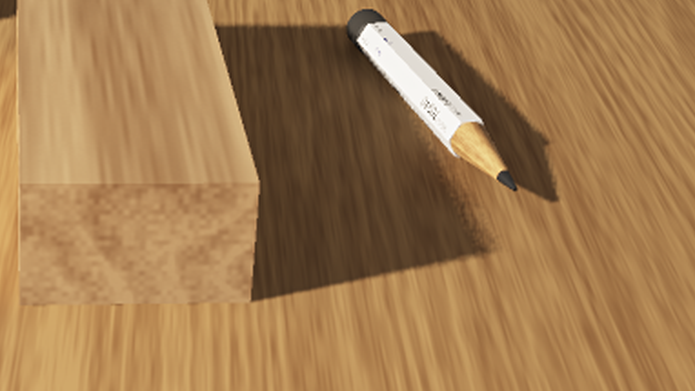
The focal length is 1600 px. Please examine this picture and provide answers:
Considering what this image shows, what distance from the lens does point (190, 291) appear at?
31.2cm

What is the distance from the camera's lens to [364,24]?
42.3 centimetres

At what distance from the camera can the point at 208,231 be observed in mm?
307

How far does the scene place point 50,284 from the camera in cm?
30.6

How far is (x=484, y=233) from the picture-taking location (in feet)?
1.147

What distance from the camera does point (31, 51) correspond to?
347mm
